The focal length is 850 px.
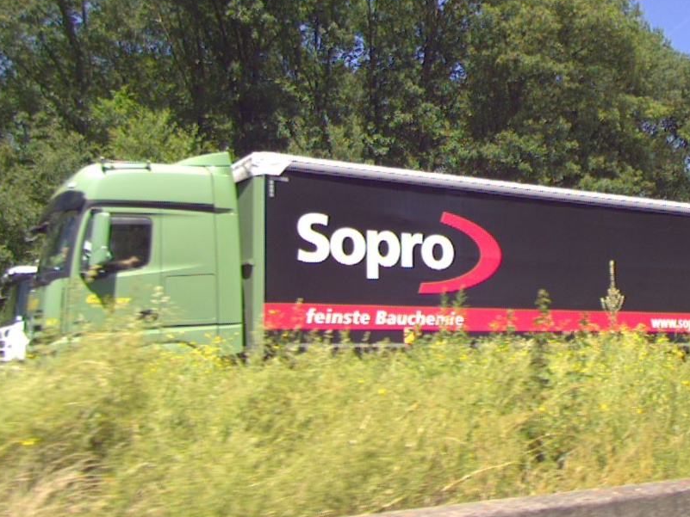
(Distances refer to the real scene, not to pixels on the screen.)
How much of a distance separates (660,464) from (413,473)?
1.28 m

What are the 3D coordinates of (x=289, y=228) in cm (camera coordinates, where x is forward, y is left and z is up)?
(1258, 80, 42)

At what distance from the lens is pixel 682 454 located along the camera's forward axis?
3583 mm

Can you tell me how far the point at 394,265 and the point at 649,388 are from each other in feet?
30.1

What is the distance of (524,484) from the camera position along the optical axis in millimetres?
3605

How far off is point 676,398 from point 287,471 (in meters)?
2.51

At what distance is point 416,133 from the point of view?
180ft

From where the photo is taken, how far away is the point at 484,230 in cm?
1413

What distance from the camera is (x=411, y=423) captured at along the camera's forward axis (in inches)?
128

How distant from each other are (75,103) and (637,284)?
38242mm

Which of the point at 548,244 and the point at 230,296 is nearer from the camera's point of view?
the point at 230,296

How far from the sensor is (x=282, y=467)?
286cm

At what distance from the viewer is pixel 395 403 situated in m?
3.25

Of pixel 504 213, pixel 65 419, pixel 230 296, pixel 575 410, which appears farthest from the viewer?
pixel 504 213

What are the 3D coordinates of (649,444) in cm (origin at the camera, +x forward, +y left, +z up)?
(366, -136, -80)

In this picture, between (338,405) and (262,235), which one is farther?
(262,235)

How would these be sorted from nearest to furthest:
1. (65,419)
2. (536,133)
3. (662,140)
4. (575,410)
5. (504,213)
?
(65,419) < (575,410) < (504,213) < (536,133) < (662,140)

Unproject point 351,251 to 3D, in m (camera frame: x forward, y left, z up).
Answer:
(13.02, -0.11, 0.09)

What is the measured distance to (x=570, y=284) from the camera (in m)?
14.7

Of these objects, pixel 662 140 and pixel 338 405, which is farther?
pixel 662 140

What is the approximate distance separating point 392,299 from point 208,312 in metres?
2.93

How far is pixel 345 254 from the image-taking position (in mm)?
13001

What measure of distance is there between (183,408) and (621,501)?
1895 millimetres
